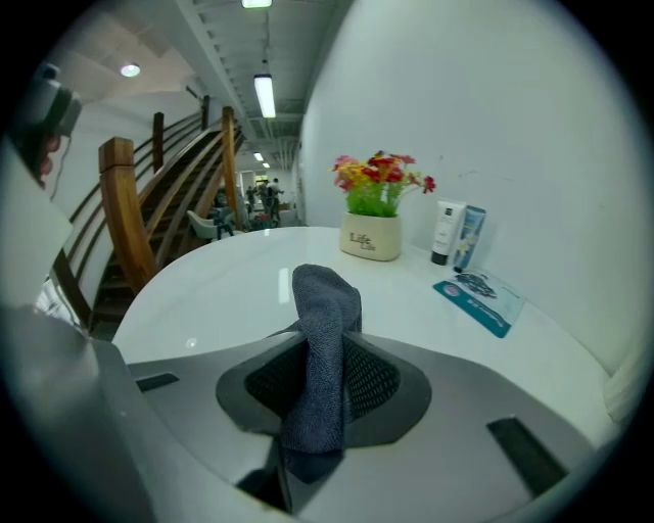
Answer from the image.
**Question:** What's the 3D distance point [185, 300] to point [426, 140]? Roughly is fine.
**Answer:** Measured point to point, point [185, 300] and point [426, 140] are 23 in apart.

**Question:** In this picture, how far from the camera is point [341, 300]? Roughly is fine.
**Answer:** In this image, the depth of point [341, 300] is roughly 5 in.

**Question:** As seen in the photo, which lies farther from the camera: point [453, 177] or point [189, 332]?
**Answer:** Ranking point [453, 177] and point [189, 332] by depth, the farther comes out as point [453, 177].

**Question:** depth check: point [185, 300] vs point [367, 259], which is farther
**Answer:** Comparing how far point [185, 300] and point [367, 259] are from the camera, the farther is point [367, 259].

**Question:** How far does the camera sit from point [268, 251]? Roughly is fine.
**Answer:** Seen from the camera, point [268, 251] lies at a depth of 13 in.

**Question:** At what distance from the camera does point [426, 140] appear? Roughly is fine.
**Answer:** As far as I can tell, point [426, 140] is 12 in from the camera.

